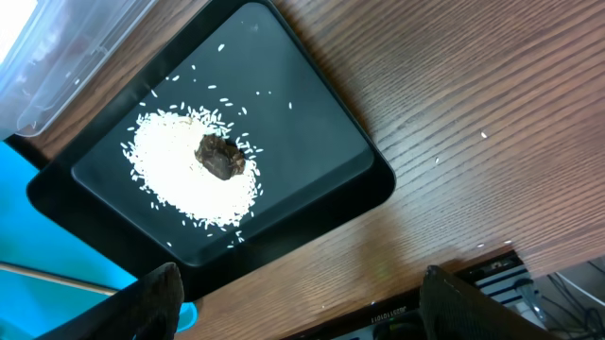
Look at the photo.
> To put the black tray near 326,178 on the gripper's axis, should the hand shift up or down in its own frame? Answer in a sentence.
In the tool frame, the vertical direction toward the black tray near 326,178 is down.
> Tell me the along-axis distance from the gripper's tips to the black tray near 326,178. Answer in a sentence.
The approach depth from the fingertips to the black tray near 326,178 is about 18 centimeters.
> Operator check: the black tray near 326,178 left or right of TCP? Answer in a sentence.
Aligning the TCP with the black tray near 326,178 requires a shift to the right.
